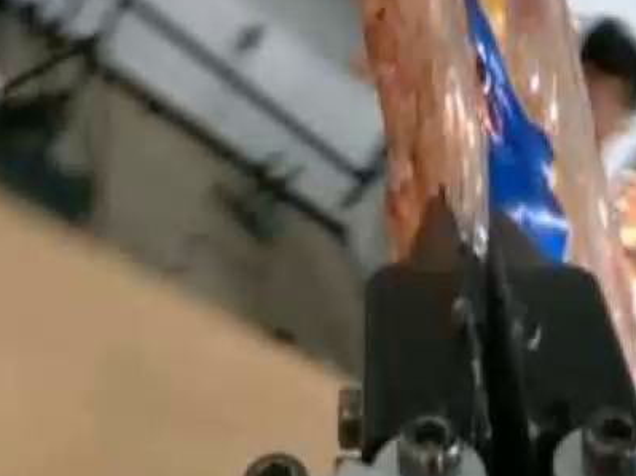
What depth would a depth sensor at the camera report for pixel (310, 34)?
3.23 m
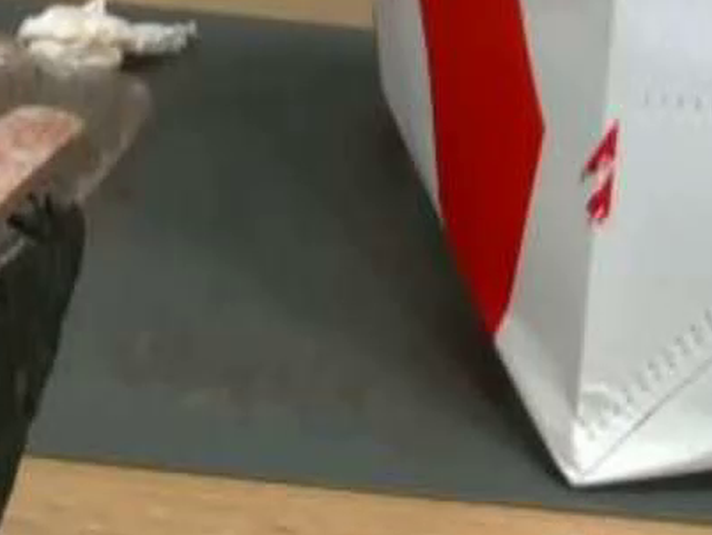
What depth would a depth sensor at the camera report for pixel (603, 64)?
0.25 m
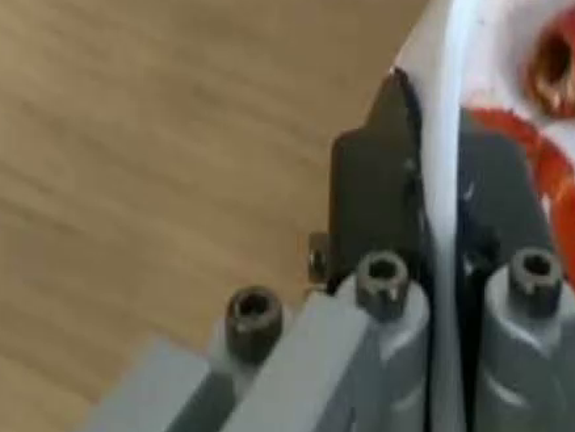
What depth would a depth sensor at the camera report for pixel (512, 243)?
0.10 m
